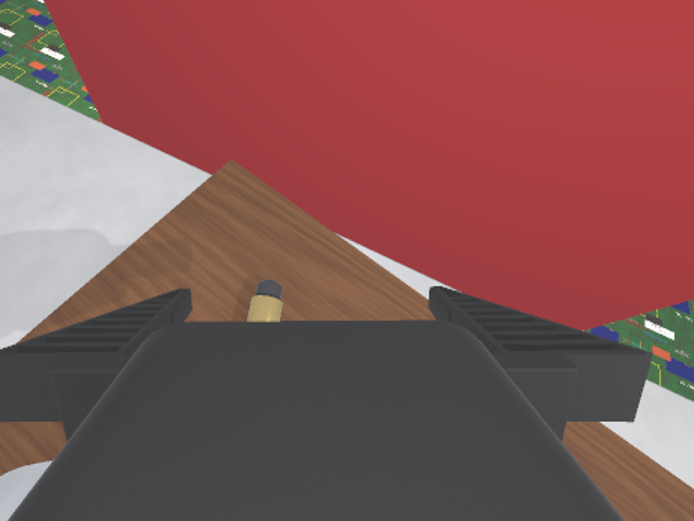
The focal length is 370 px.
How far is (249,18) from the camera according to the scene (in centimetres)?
54.1

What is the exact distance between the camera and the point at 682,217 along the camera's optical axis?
0.60 meters

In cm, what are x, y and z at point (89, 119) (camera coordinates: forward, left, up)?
(30.1, 24.0, 13.0)

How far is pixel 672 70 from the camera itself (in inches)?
17.44

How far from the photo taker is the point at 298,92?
0.64m

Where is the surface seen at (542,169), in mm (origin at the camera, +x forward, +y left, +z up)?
(610, -299, 146)

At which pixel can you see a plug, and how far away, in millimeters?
[267, 301], 253 millimeters

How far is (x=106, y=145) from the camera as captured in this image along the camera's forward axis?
29.5 cm

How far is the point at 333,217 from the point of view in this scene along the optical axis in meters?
0.94

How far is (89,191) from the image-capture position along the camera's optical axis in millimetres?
275

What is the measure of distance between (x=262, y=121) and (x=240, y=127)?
0.07 m

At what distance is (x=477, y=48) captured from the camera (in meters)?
0.48

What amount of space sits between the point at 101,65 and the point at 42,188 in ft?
2.31
